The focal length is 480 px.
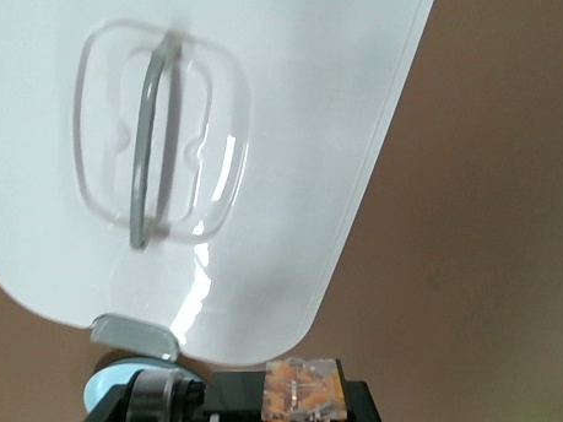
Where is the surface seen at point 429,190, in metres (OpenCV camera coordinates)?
(0.135, -0.018, 0.436)

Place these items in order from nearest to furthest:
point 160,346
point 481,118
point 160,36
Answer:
1. point 160,36
2. point 160,346
3. point 481,118

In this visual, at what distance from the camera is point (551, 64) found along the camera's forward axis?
0.373 meters

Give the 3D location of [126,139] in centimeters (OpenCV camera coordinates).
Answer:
(-8.9, -4.1, 27.2)

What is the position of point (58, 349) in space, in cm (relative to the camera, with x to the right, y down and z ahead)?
(-28.9, 17.9, 59.8)

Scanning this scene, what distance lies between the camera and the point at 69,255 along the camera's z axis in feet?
1.033

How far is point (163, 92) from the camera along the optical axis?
25.6 cm

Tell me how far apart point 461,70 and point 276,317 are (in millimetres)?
242

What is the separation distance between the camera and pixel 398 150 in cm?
41.9

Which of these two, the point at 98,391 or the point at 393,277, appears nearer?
the point at 393,277

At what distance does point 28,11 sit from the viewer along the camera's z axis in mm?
241

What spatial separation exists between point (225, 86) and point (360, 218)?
0.787 ft

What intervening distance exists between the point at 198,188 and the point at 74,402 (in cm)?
52.7

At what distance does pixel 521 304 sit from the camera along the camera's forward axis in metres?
0.486

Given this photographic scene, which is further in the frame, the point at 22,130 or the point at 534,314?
the point at 534,314

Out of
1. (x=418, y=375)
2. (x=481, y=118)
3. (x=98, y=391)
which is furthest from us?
(x=98, y=391)

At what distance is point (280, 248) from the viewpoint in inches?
11.72

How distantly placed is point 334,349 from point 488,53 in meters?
0.345

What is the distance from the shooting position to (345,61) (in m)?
0.240

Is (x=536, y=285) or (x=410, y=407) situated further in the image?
(x=410, y=407)

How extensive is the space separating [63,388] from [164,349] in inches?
15.31

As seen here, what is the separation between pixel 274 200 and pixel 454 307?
304mm

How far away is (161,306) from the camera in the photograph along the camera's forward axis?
0.329 metres
